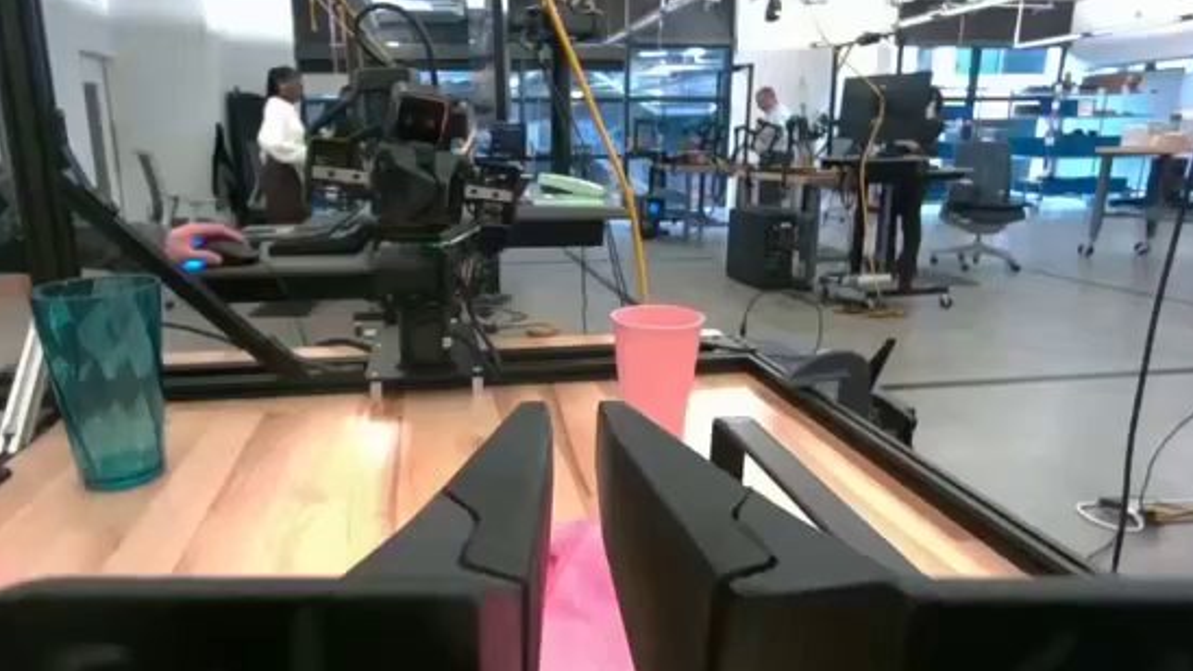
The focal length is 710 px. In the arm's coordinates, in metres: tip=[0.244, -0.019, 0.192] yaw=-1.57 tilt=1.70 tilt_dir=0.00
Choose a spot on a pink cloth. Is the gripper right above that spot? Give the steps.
Pink cloth: pixel (586, 659)
Going straight down, the gripper lands: below the picture
Error right in the picture ≈ 0.027 m
Error up in the picture ≈ 0.210 m
Picture right, in the arm's axes = (cos(yaw), sin(yaw)) = (cos(-1.57), sin(-1.57)) = (0.001, -1.000)
Picture up, in the arm's axes = (-sin(yaw), cos(yaw)) = (1.000, 0.001)
Move = error right × picture right + error up × picture up = 0.027 × (0.001, -1.000) + 0.210 × (1.000, 0.001) = (0.210, -0.027) m
Target = tip + move = (0.244, -0.019) + (0.210, -0.027) = (0.454, -0.046) m
Length of the move = √(0.210² + (-0.027)²) = 0.212 m
Lined up (within 0.02 m)? 0.212 ≥ 0.02, so no
